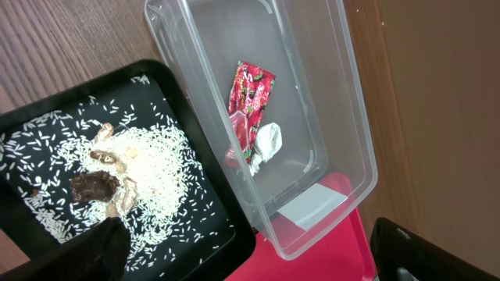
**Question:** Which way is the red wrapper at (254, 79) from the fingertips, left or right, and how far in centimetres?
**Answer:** Roughly 0.5 cm to the right for the red wrapper at (254, 79).

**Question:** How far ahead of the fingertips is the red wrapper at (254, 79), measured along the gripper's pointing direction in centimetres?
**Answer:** That'd be 26.4 cm.

